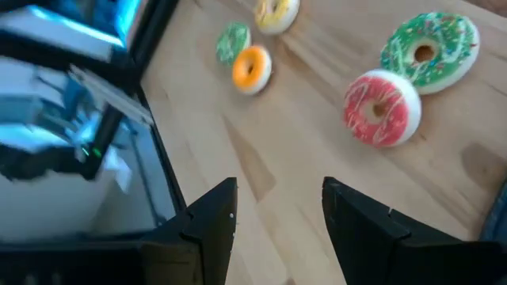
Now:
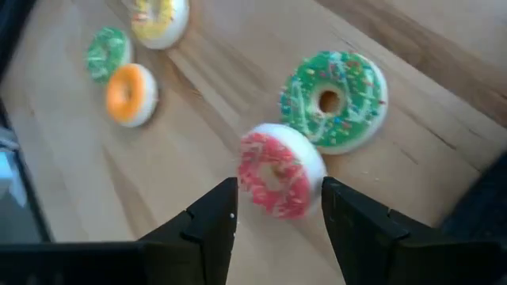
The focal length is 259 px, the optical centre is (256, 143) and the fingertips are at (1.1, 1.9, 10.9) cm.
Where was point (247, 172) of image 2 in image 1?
[352, 111]
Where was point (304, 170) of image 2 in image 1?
[404, 98]
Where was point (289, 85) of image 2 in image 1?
[388, 43]
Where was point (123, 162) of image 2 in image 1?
[240, 124]
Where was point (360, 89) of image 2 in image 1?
[454, 36]
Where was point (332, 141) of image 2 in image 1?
[427, 80]
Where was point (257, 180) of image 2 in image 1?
[360, 117]
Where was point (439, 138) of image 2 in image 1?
out of view
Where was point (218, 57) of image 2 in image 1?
[323, 34]
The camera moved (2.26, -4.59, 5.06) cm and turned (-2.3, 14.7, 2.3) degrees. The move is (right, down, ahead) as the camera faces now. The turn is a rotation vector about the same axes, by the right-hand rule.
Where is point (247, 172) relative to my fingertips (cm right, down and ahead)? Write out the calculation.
Match in image 1: (352, 111)
Lens distortion: small
With the camera's turn undone = (352, 111) rotated by (2.3, -14.7, -2.3) degrees = (280, 100)
Disparity in y = 100 - 172 = -72 px
Pixels from centre = 100 - 143 = -43 px
Depth = (focal length * move down - pixels from centre * move ahead) / disparity = (259 * (-4.59) - (-43) * 5.06) / (-72) = (-1188.81 - (-217.58)) / (-72) = -971.23 / (-72) = 13.5 cm
Right of the camera = (x - centre x) * depth / focal length = (247 - 256) * 13.5 / 259 = -0.5 cm
Down from the camera = (y - centre y) * depth / focal length = (172 - 143) * 13.5 / 259 = 1.5 cm
Offset = (right, down, depth) - fingertips = (-0.5, 1.5, 13.5) - (1.1, 1.9, 10.9) = (-1.6, -0.4, 2.6) cm
Between the fingers? no
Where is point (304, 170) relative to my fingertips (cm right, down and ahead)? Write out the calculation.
Match in image 1: (404, 98)
Lens distortion: small
With the camera's turn undone = (404, 98) rotated by (2.3, -14.7, -2.3) degrees = (325, 88)
Disparity in y = 88 - 170 = -82 px
Pixels from centre = 88 - 143 = -55 px
Depth = (focal length * move down - pixels from centre * move ahead) / disparity = (259 * (-4.59) - (-55) * 5.06) / (-82) = (-1188.81 - (-278.3)) / (-82) = -910.51 / (-82) = 11.1 cm
Right of the camera = (x - centre x) * depth / focal length = (304 - 256) * 11.1 / 259 = 2.1 cm
Down from the camera = (y - centre y) * depth / focal length = (170 - 143) * 11.1 / 259 = 1.2 cm
Offset = (right, down, depth) - fingertips = (2.1, 1.2, 11.1) - (1.1, 1.9, 10.9) = (1.0, -0.7, 0.2) cm
Between the fingers? yes
